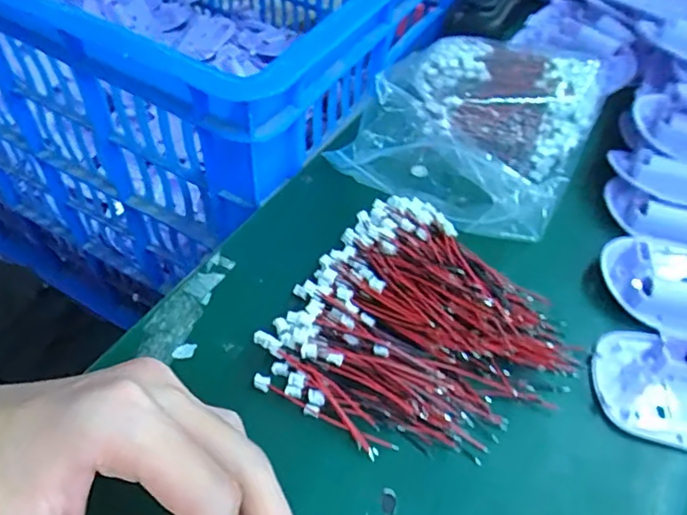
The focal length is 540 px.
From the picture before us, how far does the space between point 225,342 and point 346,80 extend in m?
0.197

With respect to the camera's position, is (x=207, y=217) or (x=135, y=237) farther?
(x=135, y=237)

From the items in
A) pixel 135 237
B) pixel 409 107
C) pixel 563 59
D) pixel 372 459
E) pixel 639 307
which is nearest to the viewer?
pixel 372 459

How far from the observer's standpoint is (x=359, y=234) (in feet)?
0.921

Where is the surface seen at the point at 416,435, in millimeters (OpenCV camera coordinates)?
(32, 79, 239)

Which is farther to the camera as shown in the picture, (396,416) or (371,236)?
(371,236)

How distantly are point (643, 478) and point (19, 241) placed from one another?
0.683m

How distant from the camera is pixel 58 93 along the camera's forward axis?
15.16 inches

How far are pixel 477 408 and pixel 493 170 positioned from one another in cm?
14.3

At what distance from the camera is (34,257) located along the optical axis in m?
0.673

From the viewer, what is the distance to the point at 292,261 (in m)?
0.291

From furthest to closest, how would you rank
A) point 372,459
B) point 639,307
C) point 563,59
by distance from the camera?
point 563,59 → point 639,307 → point 372,459

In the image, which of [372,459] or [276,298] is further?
[276,298]

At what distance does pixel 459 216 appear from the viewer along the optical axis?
0.299 m

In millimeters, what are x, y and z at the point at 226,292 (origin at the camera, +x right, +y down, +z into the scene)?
(-63, 19, 289)

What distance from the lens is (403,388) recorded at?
244 millimetres

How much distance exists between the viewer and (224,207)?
14.43 inches

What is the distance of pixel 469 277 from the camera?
0.265 meters

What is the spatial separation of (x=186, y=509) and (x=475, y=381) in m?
0.140

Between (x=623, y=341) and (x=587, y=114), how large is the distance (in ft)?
0.515

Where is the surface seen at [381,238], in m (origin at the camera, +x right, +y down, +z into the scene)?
(0.020, -0.010, 0.276)

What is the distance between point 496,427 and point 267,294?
0.129m

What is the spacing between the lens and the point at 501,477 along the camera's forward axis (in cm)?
23.2
